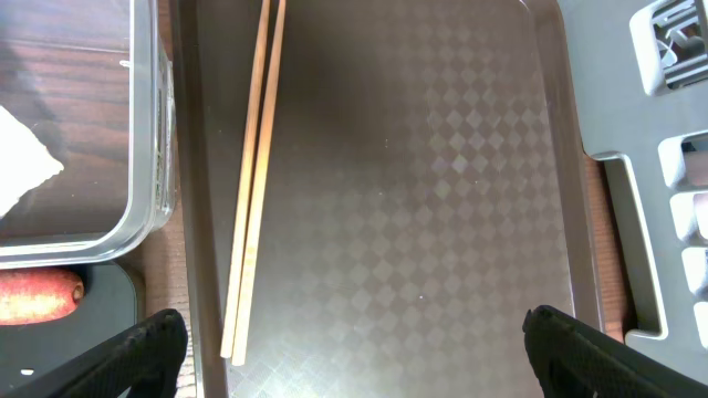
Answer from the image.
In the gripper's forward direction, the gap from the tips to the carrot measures 6.7 cm.
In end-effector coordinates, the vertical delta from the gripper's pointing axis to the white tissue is 0.4 cm up.
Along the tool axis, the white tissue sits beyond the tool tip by 10.9 cm.
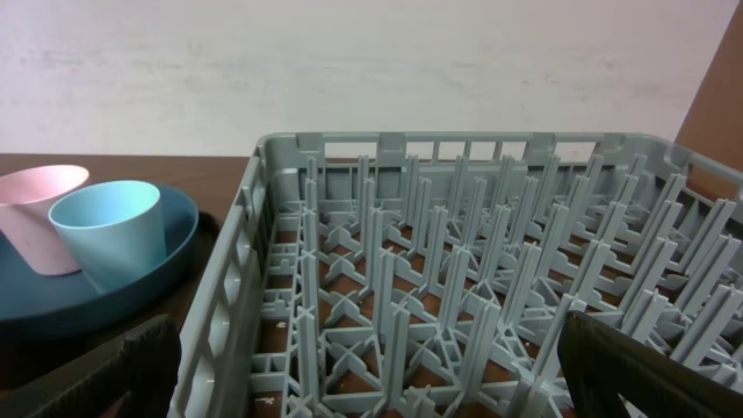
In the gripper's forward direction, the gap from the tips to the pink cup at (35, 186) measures 24.4 cm.
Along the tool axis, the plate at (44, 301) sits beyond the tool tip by 18.2 cm.
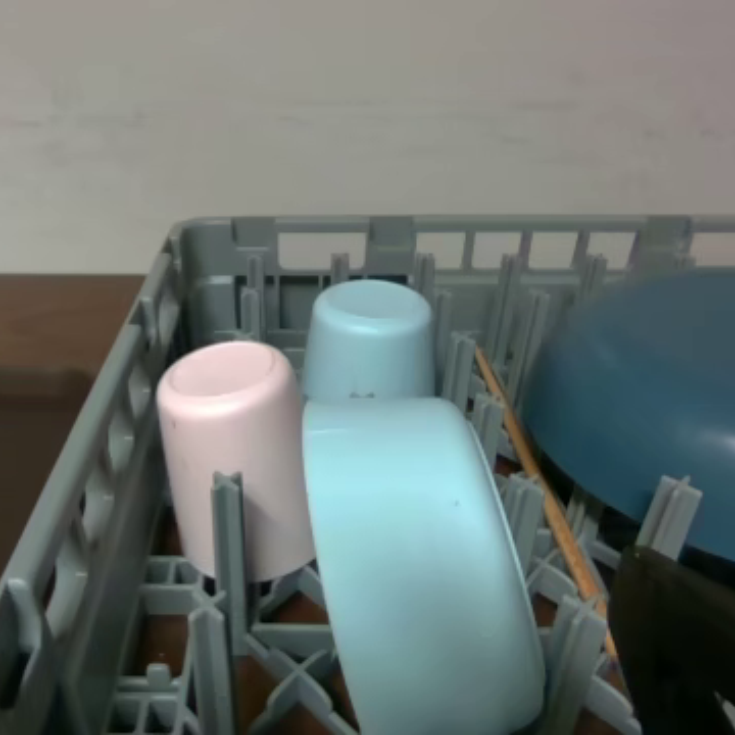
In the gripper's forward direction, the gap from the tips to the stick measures 16.5 cm.
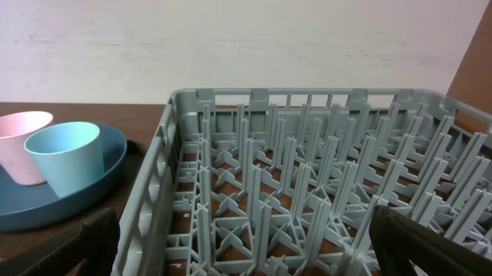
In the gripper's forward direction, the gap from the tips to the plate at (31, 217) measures 12.6 cm.
